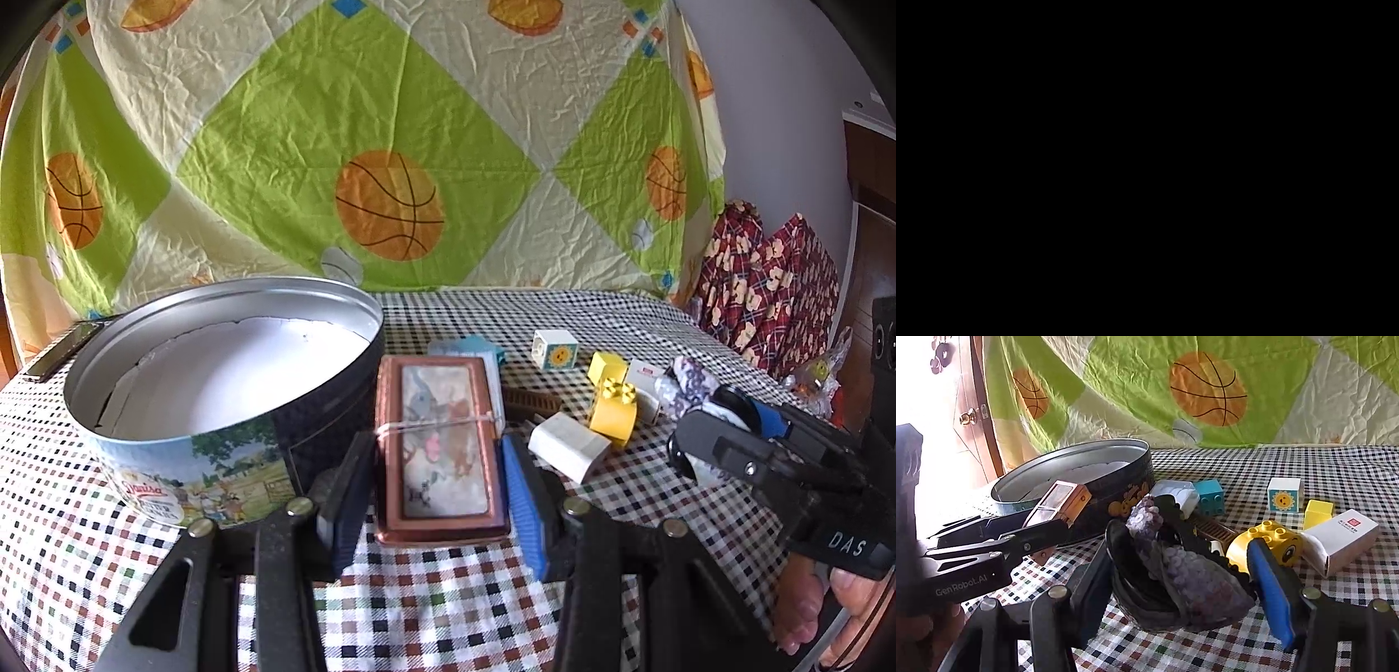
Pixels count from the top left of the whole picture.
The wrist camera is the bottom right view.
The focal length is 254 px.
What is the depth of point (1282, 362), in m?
0.414
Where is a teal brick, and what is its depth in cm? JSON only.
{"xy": [1210, 496], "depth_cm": 29.5}
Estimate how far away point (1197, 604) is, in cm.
8.6
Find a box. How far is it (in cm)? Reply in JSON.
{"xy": [1060, 501], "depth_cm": 18.4}
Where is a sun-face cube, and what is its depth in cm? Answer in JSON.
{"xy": [1283, 495], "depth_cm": 27.9}
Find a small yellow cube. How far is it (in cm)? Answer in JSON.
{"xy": [1319, 514], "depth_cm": 22.7}
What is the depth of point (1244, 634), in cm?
14.9
